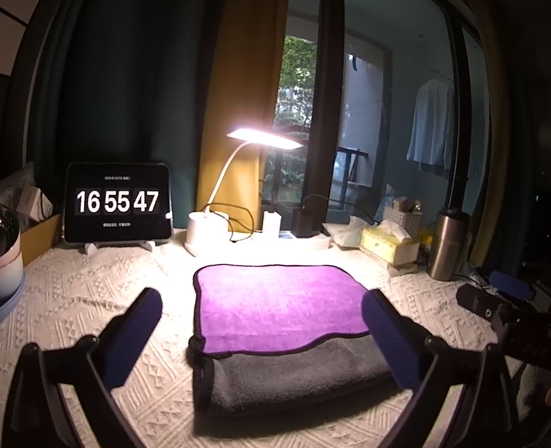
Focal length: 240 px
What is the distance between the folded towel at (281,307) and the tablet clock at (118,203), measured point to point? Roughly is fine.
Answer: 384 millimetres
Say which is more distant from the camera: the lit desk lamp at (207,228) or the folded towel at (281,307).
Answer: the lit desk lamp
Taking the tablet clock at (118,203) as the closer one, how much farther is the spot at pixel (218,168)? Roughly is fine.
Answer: 92 millimetres
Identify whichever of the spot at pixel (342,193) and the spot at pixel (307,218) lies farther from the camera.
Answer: the spot at pixel (342,193)
